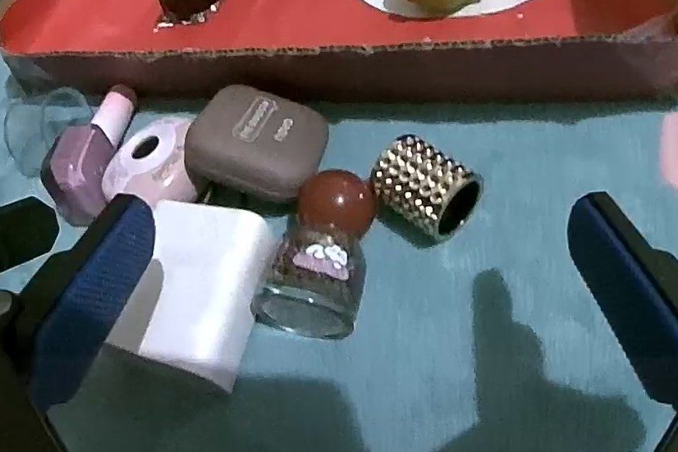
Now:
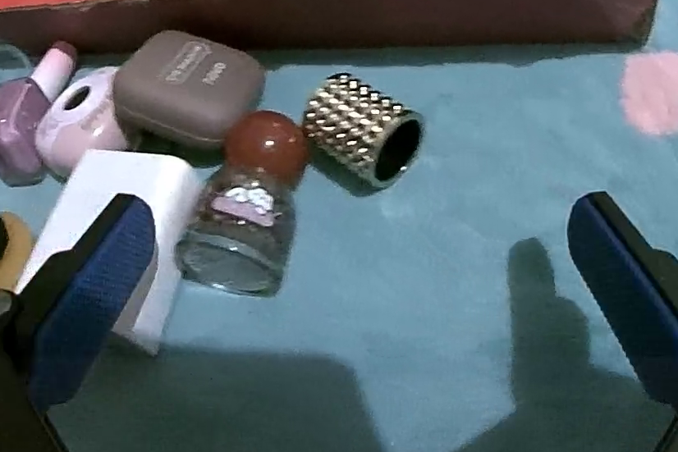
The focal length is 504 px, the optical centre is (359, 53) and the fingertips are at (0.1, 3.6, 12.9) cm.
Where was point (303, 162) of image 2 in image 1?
[370, 218]
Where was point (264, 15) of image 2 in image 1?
[327, 73]
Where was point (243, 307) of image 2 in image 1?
[314, 348]
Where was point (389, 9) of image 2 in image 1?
[447, 71]
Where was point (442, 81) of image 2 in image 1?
[493, 139]
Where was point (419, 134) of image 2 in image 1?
[478, 193]
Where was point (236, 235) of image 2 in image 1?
[313, 287]
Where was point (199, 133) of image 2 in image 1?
[269, 188]
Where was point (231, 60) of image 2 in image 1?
[297, 116]
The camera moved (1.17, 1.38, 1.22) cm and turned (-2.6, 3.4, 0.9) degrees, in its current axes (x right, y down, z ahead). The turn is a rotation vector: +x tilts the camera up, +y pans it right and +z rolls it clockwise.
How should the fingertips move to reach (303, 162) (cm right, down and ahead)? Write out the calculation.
Match in image 1: (370, 218)
Lens distortion: small
Without the rotation = (370, 218) rotated by (2.6, -3.4, -0.9) degrees = (343, 193)
Parallax in x = 343 - 303 = 40 px
Pixels from centre = 343 - 359 = -16 px
Depth = (focal length * move right - pixels from centre * move ahead) / parallax = (504 * 1.17 - (-16) * 1.22) / 40 = (589.68 - (-19.52)) / 40 = 609.2 / 40 = 15.2 cm
Right of the camera = (x - centre x) * depth / focal length = (303 - 359) * 15.2 / 504 = -1.7 cm
Down from the camera = (y - centre y) * depth / focal length = (162 - 53) * 15.2 / 504 = 3.3 cm
From the fingertips = (right, down, depth) - fingertips = (-1.7, 3.3, 15.2) - (0.1, 3.6, 12.9) = (-1.8, -0.3, 2.3) cm
If I closed now, would that point be between the fingertips? no
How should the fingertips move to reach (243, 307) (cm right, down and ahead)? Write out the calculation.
Match in image 1: (314, 348)
Lens distortion: too large to triangulate
Depth by eye ~ 12.6 cm
Right of the camera ~ -3.3 cm
Down from the camera ~ 7.1 cm
From the fingertips = (right, down, depth) - fingertips = (-3.3, 7.1, 12.6) - (0.1, 3.6, 12.9) = (-3.4, 3.5, -0.3) cm
If I closed now, would that point be between the fingertips? no
